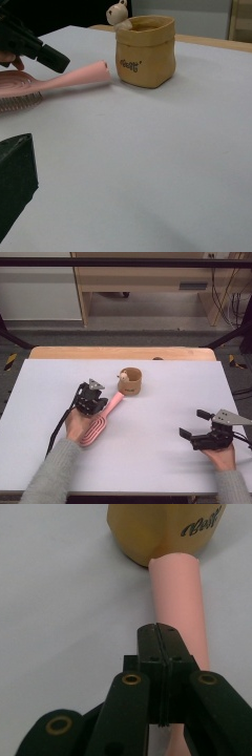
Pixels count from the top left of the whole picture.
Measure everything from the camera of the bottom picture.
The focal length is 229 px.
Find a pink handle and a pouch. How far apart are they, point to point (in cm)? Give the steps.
Pink handle: at (176, 593), depth ≈ 12.2 cm
Pouch: at (161, 530), depth ≈ 14.0 cm
Gap across the image ≈ 4.2 cm
Depth gap = 14.0 - 12.2 = 1.8 cm
Total distance = √(gap across the image² + depth gap²) = √(4.2² + 1.8²) = 4.6 cm
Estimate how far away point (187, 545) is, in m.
0.156
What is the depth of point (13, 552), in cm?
17.9
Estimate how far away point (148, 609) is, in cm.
15.6
